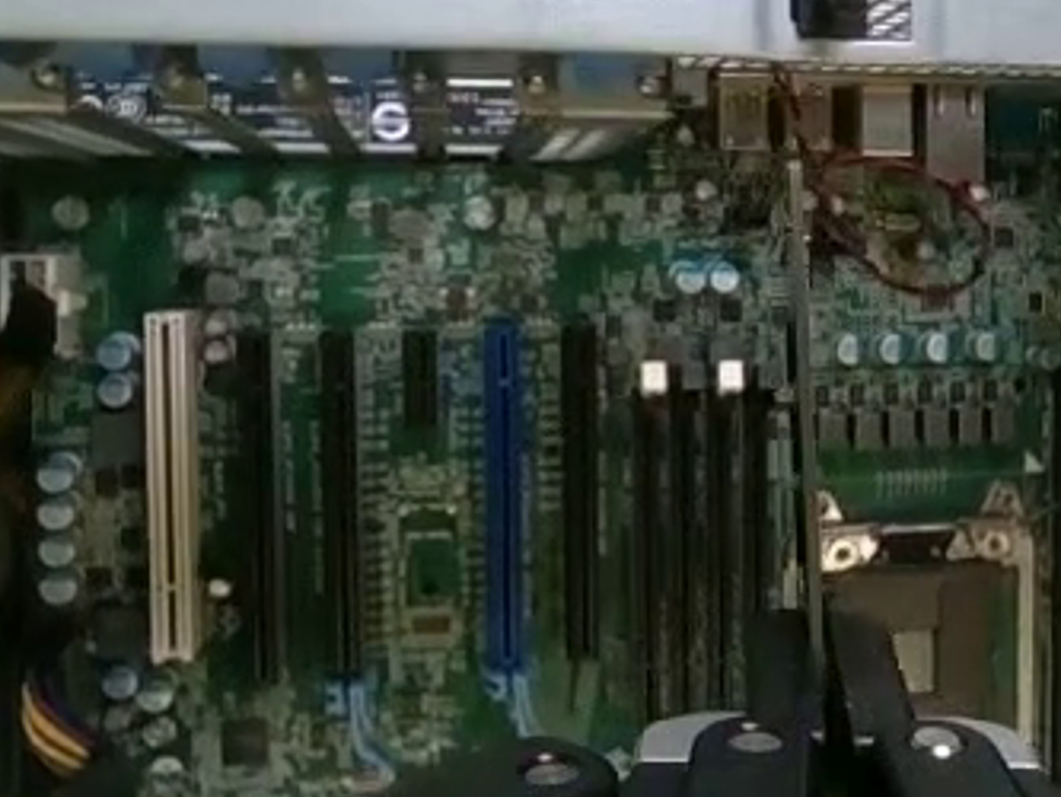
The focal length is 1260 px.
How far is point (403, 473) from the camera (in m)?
0.334
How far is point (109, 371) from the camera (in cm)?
31.0
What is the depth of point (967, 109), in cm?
33.3
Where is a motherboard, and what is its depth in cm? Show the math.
Pixel: (412, 444)
Edge pixels: (28, 534), (1054, 452)
Size in pixels = √((1054 − 28)² + (534 − 452)²) = 1029 px
Real size ≈ 27.9 cm
Distance = focal length × real size ÷ size in pixels = 1260 × 27.9 ÷ 1029 = 34.2 cm
